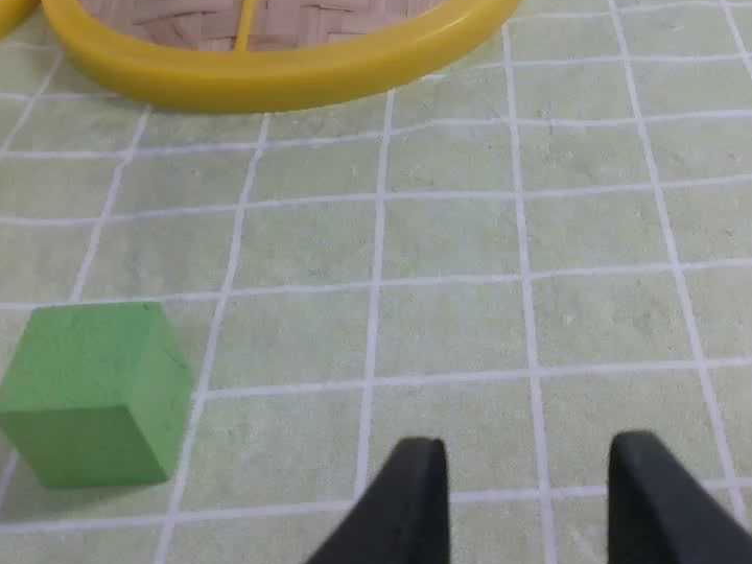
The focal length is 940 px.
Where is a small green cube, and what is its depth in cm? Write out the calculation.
Location: (91, 395)
Edges: (89, 304), (96, 486)
Size in the image = √((96 − 89)² + (486 − 304)²) = 182 px
True size ≈ 4.9 cm
Distance from the camera = focal length × true size / size in the image = 940 × 4.9 / 182 = 25.3 cm
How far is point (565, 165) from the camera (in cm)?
34.4
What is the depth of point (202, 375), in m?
0.283
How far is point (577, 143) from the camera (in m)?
0.352
